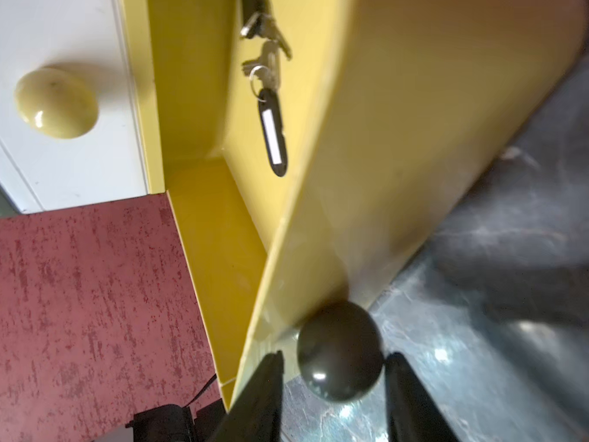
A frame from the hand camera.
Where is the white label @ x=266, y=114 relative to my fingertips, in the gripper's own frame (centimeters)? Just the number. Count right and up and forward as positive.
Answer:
(-3.7, 5.7, 10.9)
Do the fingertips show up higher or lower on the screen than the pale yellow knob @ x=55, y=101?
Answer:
lower
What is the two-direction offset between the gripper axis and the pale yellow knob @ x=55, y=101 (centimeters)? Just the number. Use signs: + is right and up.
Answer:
(-11.8, 6.9)
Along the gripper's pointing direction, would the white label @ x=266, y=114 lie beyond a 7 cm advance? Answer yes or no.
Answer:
yes
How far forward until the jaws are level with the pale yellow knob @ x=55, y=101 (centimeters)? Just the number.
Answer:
6.6
